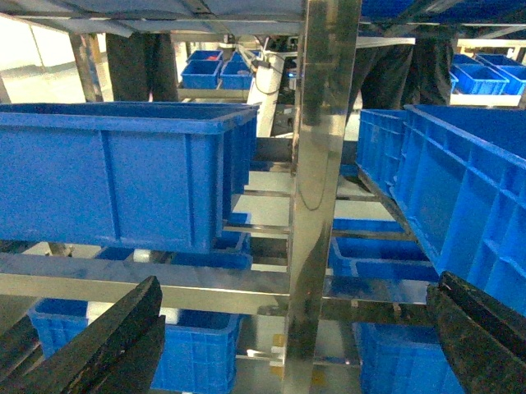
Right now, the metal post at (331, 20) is 23 centimeters from the gripper tips.
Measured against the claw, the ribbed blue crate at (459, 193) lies right.
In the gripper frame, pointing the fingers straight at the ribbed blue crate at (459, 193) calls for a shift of 20 centimeters right and 10 centimeters down.
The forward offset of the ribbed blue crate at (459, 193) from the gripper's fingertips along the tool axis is 24 centimeters.
